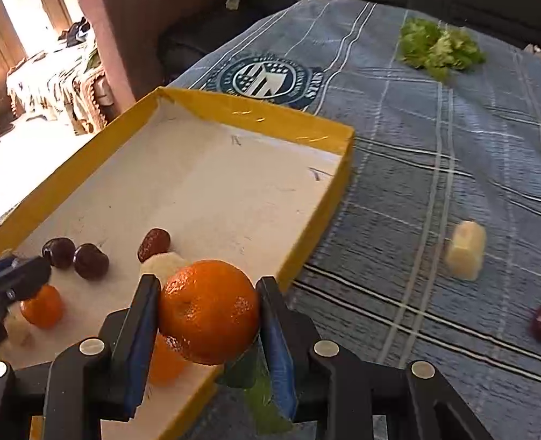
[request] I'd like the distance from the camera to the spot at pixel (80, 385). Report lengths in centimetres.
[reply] around 6 cm
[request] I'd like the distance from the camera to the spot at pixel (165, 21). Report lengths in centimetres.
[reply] around 120 cm
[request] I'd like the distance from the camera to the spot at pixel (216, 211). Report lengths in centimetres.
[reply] around 27 cm
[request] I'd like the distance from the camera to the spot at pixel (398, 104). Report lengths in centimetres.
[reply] around 35 cm
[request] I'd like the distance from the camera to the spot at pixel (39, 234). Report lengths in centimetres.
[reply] around 25 cm
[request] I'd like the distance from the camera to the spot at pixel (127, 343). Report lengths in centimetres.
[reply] around 8 cm
